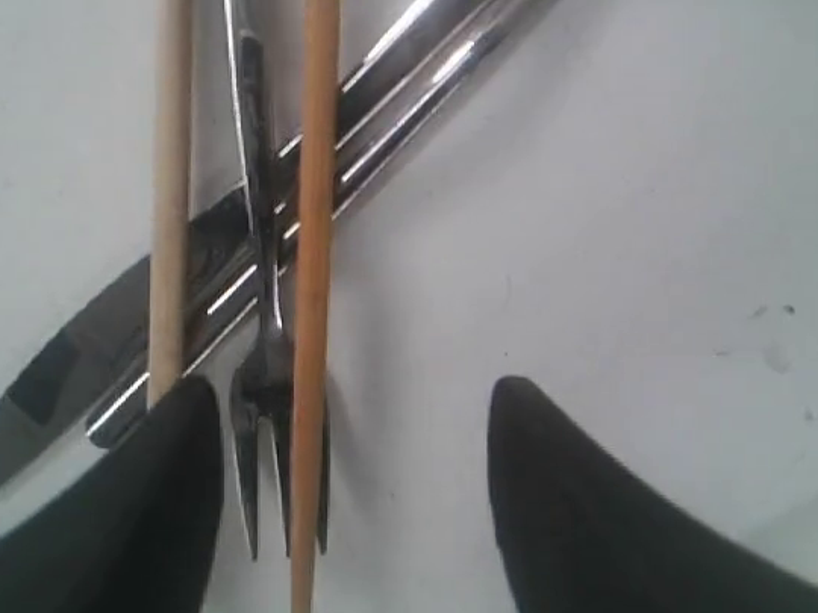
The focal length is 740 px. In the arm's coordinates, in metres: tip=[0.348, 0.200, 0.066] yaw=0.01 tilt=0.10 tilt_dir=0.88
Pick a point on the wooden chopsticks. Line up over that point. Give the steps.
Wooden chopsticks: at (314, 173)
Where the gripper would land: (334, 355)
Offset right in the picture ≈ -0.006 m
Offset up in the picture ≈ 0.041 m
Picture right, in the arm's axes = (cos(yaw), sin(yaw)) = (cos(0.01), sin(0.01)) = (1.000, 0.010)
Picture up, in the arm's axes = (-sin(yaw), cos(yaw)) = (-0.010, 1.000)
Move = offset right · picture right + offset up · picture up = -0.006 · (1.000, 0.010) + 0.041 · (-0.010, 1.000) = (-0.006, 0.041) m
Goal = tip + move = (0.348, 0.200) + (-0.006, 0.041) = (0.342, 0.241) m
Length of the move = √((-0.006)² + 0.041²) = 0.041 m
Lined up already (within 0.02 m)? 0.041 ≥ 0.02, so no
